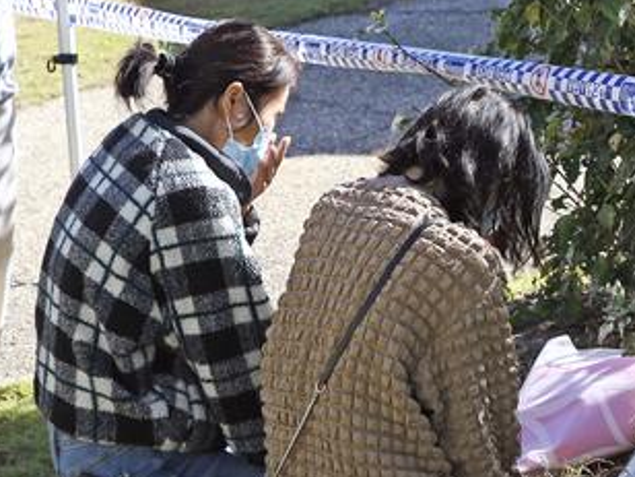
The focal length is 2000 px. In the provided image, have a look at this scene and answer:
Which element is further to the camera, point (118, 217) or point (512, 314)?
point (512, 314)

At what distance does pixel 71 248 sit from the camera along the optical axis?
4.45 meters

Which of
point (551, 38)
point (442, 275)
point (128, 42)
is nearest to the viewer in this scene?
point (442, 275)

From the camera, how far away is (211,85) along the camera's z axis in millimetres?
4472

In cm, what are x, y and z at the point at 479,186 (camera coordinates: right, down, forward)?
(33, -11, 408)

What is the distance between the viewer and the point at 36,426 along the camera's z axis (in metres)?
5.89

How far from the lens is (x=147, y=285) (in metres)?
4.42

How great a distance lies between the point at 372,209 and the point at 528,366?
1845 mm

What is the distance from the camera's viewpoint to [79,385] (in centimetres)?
448

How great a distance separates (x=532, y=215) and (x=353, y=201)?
1.25ft

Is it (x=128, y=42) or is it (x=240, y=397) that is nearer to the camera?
(x=240, y=397)

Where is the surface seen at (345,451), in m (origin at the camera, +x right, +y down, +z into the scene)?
(0.06, 0.42, 3.99)

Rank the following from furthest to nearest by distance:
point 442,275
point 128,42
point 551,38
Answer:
point 128,42 → point 551,38 → point 442,275

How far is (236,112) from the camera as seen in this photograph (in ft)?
14.7

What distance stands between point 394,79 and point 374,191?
22.8 feet

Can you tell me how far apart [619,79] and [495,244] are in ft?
4.35

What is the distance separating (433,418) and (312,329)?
30 cm

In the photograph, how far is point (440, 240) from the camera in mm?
3926

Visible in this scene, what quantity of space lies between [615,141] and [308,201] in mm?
3044

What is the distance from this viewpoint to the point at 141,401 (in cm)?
448

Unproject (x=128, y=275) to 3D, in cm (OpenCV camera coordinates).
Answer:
(-41, 8, 440)

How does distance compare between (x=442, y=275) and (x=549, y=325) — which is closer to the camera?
(x=442, y=275)

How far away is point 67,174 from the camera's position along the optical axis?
9249mm
